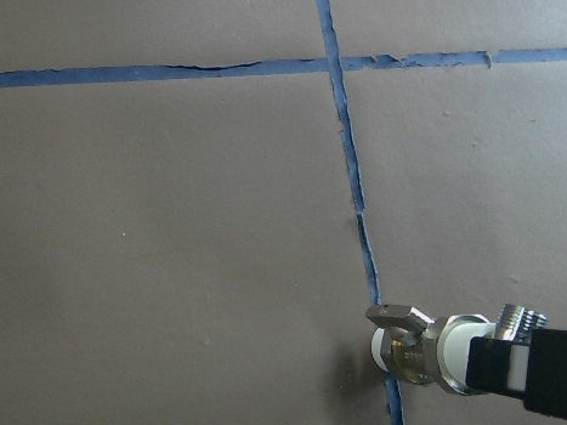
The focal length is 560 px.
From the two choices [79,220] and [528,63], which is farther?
[528,63]

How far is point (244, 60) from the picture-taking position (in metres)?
0.374

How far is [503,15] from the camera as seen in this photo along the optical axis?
448mm

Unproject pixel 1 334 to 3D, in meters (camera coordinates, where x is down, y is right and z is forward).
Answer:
(0.067, -0.155, 0.300)

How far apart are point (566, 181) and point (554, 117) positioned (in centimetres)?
5.0

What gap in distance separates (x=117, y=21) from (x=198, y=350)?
21.1cm

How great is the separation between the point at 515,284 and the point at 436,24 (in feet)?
0.646

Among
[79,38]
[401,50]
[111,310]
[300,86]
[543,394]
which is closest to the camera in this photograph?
[543,394]

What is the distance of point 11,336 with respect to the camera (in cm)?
30.2

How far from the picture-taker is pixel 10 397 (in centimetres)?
29.6

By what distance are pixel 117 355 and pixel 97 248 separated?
6.3cm

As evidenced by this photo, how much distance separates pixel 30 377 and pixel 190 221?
125 millimetres

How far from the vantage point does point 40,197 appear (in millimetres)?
319

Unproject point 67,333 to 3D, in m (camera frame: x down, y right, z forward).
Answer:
(0.068, -0.122, 0.311)

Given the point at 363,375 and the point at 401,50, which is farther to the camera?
the point at 401,50

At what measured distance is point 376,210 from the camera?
0.385 meters

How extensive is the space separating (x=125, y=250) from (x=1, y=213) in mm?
73

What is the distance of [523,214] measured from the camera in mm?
422

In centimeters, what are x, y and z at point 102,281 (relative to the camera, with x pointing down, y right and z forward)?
(4.0, -10.5, 32.2)

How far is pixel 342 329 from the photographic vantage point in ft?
1.191

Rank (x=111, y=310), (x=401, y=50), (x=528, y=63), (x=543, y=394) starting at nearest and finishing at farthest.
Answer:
(x=543, y=394)
(x=111, y=310)
(x=401, y=50)
(x=528, y=63)

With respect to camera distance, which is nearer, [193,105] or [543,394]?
[543,394]

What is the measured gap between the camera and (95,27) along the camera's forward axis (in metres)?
0.346
